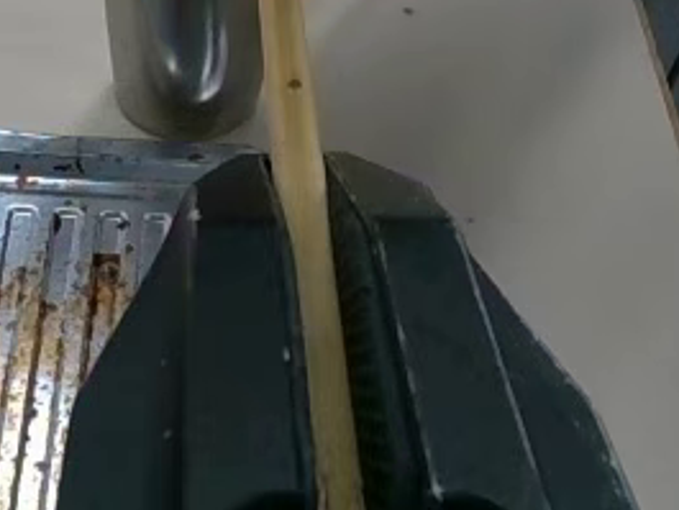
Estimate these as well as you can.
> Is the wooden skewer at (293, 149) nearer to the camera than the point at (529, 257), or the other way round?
The wooden skewer at (293, 149).
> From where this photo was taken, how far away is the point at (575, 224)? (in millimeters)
301 millimeters.
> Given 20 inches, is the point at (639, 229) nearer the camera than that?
Yes.
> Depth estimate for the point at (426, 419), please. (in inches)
2.5 inches.
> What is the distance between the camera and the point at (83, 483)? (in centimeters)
6.2 centimeters.
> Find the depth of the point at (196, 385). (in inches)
2.5 inches.
